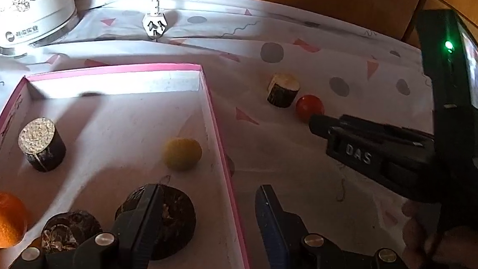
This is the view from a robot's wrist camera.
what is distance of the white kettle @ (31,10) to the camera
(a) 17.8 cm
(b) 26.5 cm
b
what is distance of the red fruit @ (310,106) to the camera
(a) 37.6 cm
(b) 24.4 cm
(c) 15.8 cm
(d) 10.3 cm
b
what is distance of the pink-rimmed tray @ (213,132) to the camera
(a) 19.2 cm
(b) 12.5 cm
a
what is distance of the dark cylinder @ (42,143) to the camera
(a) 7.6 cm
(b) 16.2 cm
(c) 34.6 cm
b
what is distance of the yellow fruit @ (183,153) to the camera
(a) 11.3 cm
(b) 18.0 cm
b
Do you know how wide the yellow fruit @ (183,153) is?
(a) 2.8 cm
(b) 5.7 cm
a
